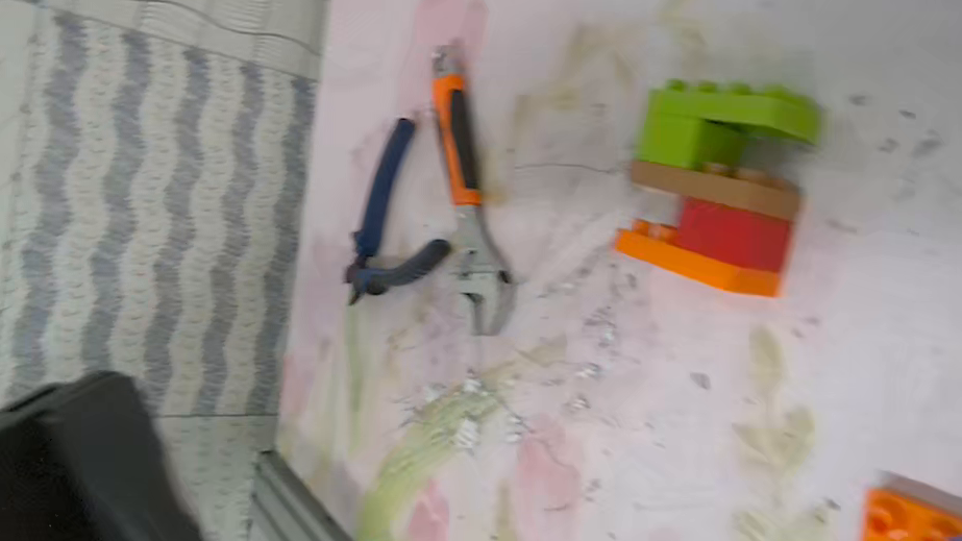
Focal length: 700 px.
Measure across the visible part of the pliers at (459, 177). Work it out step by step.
Real span ≈ 18.9 cm
Edges: (433, 66), (496, 333)
Apparent span = √((496 - 433)² + (333 - 66)²) = 274 px
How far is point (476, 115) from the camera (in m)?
0.472
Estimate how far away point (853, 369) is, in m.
0.250
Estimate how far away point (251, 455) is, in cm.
76.7
